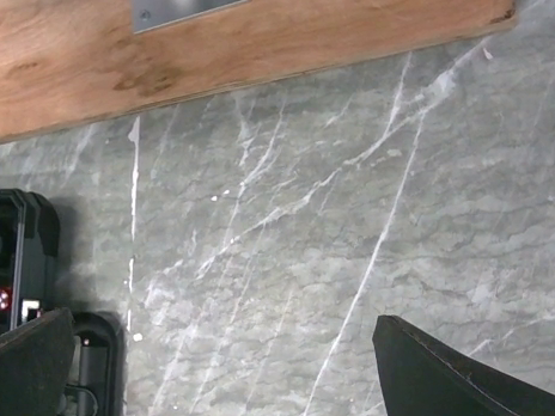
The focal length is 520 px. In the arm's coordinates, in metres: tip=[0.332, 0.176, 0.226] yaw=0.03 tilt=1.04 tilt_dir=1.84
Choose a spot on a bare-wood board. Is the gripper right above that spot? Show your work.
Bare-wood board: at (68, 72)
Going straight down, the gripper lands at: (353, 323)
Error right in the picture ≈ -0.228 m
Error up in the picture ≈ 0.208 m
Picture right, in the arm's axes = (cos(yaw), sin(yaw)) = (cos(0.03), sin(0.03)) = (1.000, 0.030)
Picture up, in the arm's axes = (-sin(yaw), cos(yaw)) = (-0.030, 1.000)
Move = error right · picture right + error up · picture up = -0.228 · (1.000, 0.030) + 0.208 · (-0.030, 1.000) = (-0.234, 0.201) m
Target = tip + move = (0.332, 0.176) + (-0.234, 0.201) = (0.098, 0.377) m
Distance to move = √((-0.234)² + 0.201²) = 0.308 m
Lined up (within 0.02 m)? 0.308 ≥ 0.02, so no
